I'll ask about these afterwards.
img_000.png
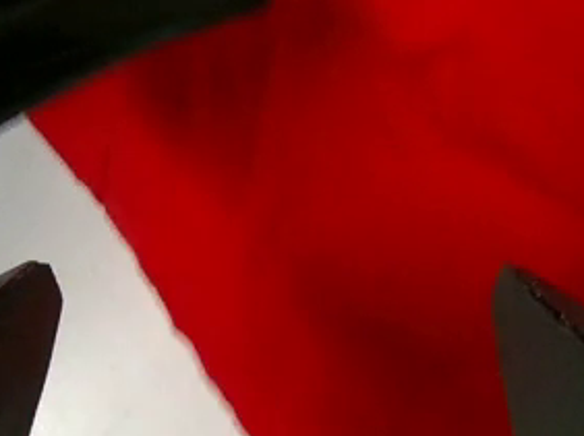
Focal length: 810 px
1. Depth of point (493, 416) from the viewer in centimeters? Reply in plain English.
The range from the camera to point (493, 416) is 23.0 cm.
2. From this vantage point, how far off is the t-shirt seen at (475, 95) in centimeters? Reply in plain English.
The estimated depth of the t-shirt seen at (475, 95) from the camera is 22.0 cm.
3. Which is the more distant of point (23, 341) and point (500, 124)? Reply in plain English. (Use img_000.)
Comparing point (500, 124) and point (23, 341), the more distant object is point (500, 124).
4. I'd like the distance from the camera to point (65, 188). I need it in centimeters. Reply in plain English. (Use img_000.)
Point (65, 188) is at a depth of 35.6 cm.
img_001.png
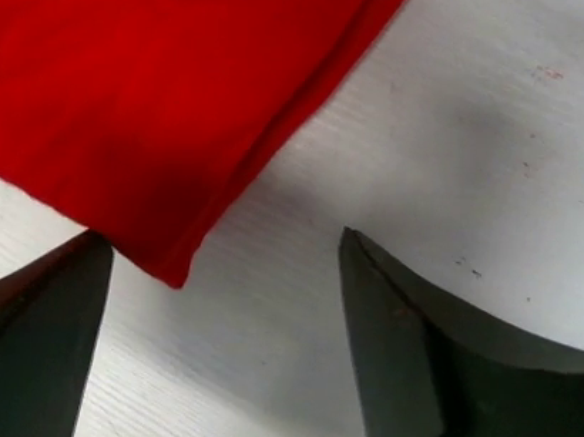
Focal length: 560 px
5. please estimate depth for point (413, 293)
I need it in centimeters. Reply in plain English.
In camera coordinates, point (413, 293) has a depth of 10.1 cm.
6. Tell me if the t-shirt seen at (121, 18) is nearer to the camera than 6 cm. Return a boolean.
false
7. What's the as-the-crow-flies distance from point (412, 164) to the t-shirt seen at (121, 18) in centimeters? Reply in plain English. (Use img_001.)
Measured point to point, point (412, 164) and the t-shirt seen at (121, 18) are 8.0 cm apart.
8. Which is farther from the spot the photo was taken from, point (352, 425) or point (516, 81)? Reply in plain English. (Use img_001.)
Of point (352, 425) and point (516, 81), the one with the larger depth is point (352, 425).
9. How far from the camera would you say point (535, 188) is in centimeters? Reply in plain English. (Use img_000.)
Point (535, 188) lies at roughly 21.7 cm from the camera.
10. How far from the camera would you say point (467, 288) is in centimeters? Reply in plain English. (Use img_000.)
The camera is separated from point (467, 288) by 23.1 cm.
